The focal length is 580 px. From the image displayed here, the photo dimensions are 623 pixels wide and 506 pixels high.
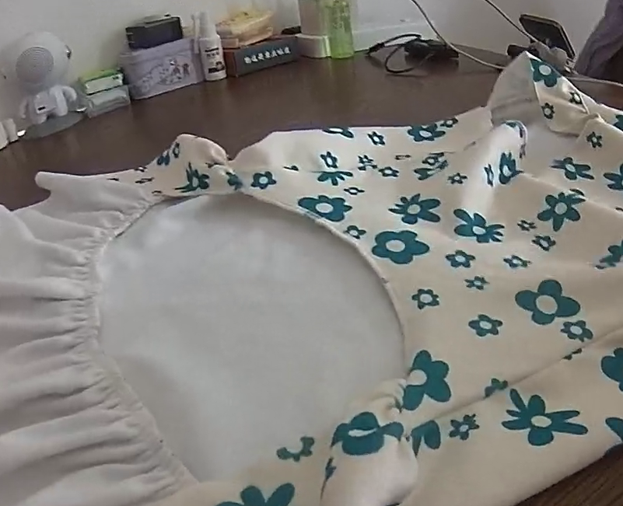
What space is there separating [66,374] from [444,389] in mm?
158

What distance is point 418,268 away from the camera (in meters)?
0.277

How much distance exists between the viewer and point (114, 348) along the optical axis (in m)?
0.250

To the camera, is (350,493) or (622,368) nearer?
(350,493)

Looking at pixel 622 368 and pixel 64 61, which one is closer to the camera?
pixel 622 368

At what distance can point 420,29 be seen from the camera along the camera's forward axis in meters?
0.854

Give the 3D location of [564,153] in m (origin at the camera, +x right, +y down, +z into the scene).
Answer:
(0.178, -0.079, 0.386)

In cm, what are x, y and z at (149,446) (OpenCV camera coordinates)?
(-5.9, 6.8, 19.5)

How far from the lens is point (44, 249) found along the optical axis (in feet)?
1.042

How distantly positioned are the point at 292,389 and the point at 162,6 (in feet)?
2.271

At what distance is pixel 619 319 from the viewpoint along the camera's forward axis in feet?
0.742

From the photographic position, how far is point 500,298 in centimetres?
24.6

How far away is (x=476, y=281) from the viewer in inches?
10.21

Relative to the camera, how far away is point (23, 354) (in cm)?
25.2

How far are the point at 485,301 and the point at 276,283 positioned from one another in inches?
3.96

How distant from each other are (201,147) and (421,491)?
0.923 feet

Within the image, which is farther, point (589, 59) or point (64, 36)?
point (589, 59)
